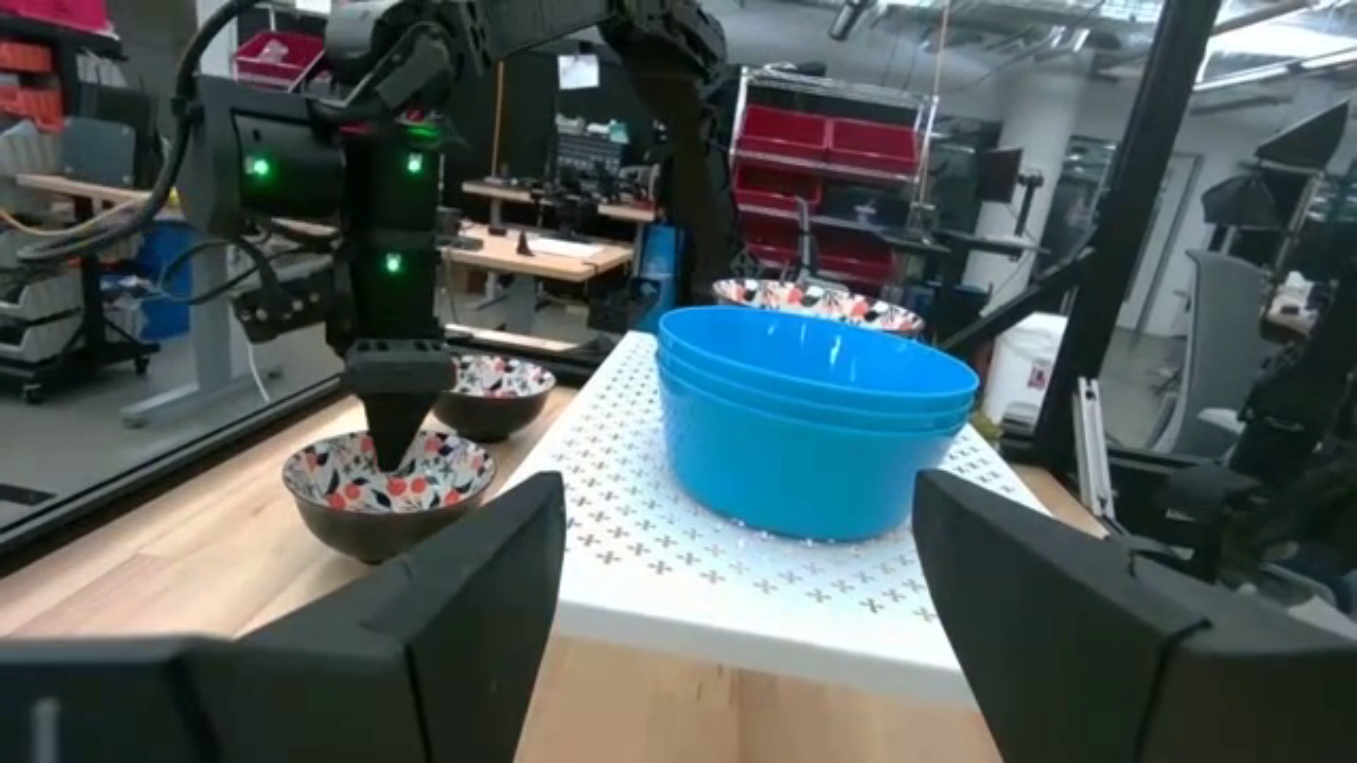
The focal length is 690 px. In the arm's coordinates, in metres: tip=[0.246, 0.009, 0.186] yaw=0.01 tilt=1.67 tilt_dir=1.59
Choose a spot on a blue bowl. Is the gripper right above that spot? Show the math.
Blue bowl: at (808, 480)
Going straight down, the gripper lands: below the picture
Gap right in the picture ≈ 0.036 m
Gap up in the picture ≈ 0.107 m
Picture right, in the arm's axes = (cos(yaw), sin(yaw)) = (cos(0.01), sin(0.01)) = (1.000, 0.010)
Picture up, in the arm's axes = (-sin(yaw), cos(yaw)) = (-0.010, 1.000)
Move = gap right * picture right + gap up * picture up = 0.036 * (1.000, 0.010) + 0.107 * (-0.010, 1.000) = (0.035, 0.107) m
Target = tip + move = (0.246, 0.009) + (0.035, 0.107) = (0.281, 0.116) m
Distance to move = sqrt(0.035^2 + 0.107^2) = 0.113 m
Lined up (within 0.02 m)? 0.113 >= 0.02, so no
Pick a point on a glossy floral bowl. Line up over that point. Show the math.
Glossy floral bowl: at (342, 480)
Going straight down, the gripper lands: below the picture
Gap right in the picture ≈ -0.206 m
Gap up in the picture ≈ 0.310 m
Picture right, in the arm's axes = (cos(yaw), sin(yaw)) = (cos(0.01), sin(0.01)) = (1.000, 0.010)
Picture up, in the arm's axes = (-sin(yaw), cos(yaw)) = (-0.010, 1.000)
Move = gap right * picture right + gap up * picture up = -0.206 * (1.000, 0.010) + 0.310 * (-0.010, 1.000) = (-0.209, 0.308) m
Target = tip + move = (0.246, 0.009) + (-0.209, 0.308) = (0.037, 0.317) m
Distance to move = sqrt((-0.209)^2 + 0.308^2) = 0.372 m
Already lined up (within 0.02 m)? 0.372 >= 0.02, so no
